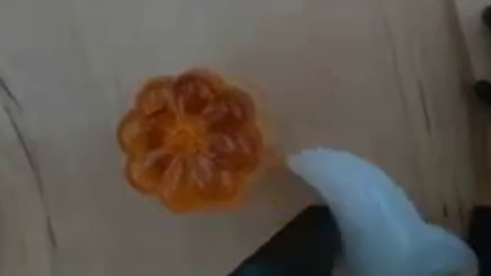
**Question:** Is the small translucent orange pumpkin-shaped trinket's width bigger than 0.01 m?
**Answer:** Yes.

